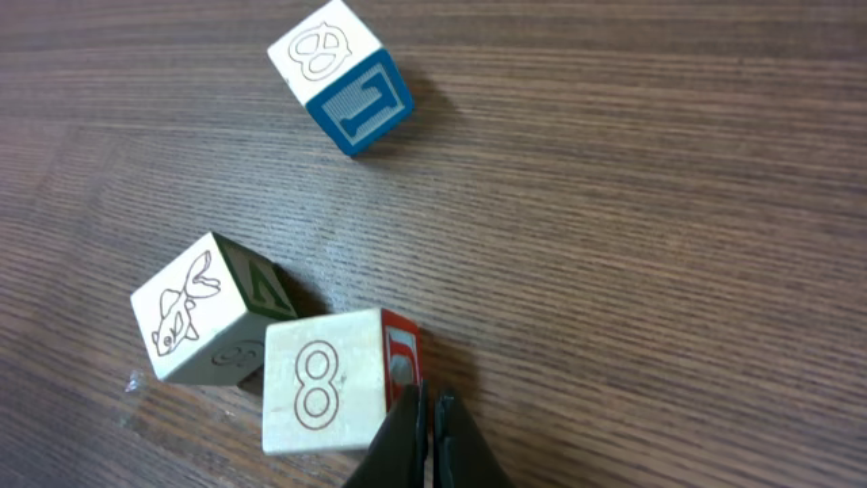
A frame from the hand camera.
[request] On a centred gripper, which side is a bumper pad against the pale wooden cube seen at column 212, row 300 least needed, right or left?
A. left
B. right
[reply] B.
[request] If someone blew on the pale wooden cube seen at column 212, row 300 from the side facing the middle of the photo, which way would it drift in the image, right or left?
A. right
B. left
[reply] B.
